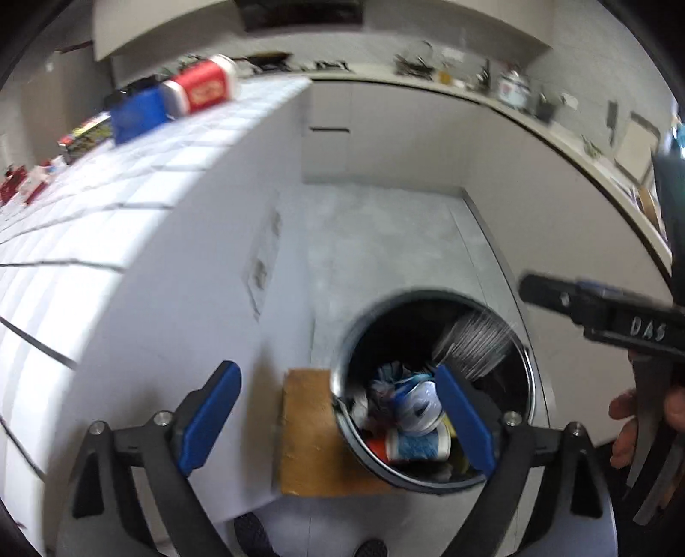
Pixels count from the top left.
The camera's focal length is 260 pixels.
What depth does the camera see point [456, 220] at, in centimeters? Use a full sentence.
Relative to the camera, point [456, 220] sits at a depth of 152.3 cm.
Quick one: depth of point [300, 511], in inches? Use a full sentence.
The range from the camera to point [300, 511] is 24.4 in.
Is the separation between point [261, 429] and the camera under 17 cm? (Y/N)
N.
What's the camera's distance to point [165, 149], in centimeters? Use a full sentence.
Relative to the camera, point [165, 149] sits at a depth of 15.4 cm.
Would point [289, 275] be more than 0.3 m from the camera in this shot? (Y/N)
Y.
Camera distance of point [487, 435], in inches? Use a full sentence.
The distance between the lens and point [487, 435] is 2.4 in.
